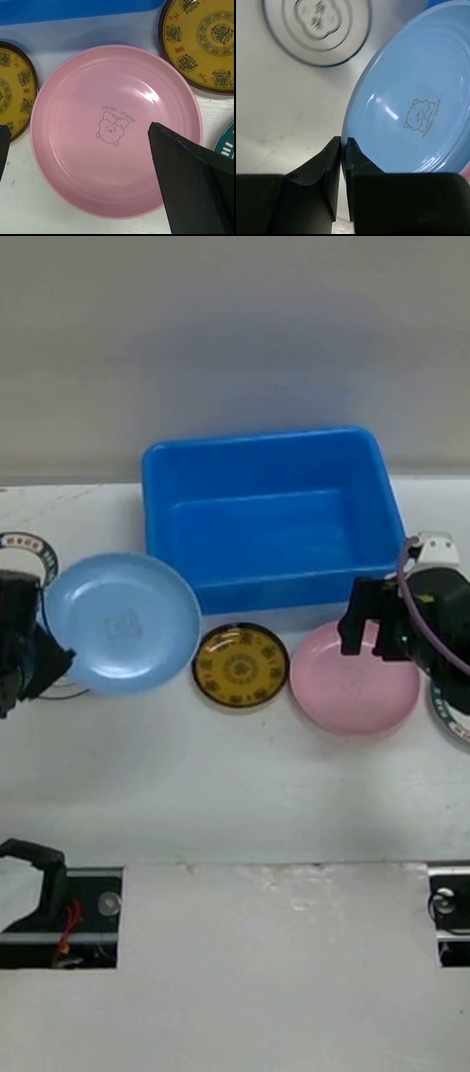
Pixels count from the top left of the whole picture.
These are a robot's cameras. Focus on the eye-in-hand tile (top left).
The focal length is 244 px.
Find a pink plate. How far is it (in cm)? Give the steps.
Pixel: (117, 163)
Endpoints: (68, 201), (158, 56)
Span in the image = √((158 - 68)² + (201 - 56)²) = 171 px
True span ≈ 19.9 cm
Depth = focal length × true span / span in the image = 244 × 19.9 / 171 = 28.4 cm
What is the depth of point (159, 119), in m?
0.293
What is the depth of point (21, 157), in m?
0.330
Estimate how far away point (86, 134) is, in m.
0.312
